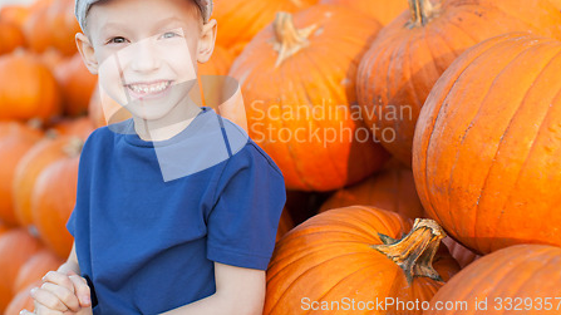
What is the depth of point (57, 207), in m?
2.10
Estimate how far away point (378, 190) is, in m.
1.41
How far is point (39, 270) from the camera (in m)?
2.28
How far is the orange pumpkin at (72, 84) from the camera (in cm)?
321.5
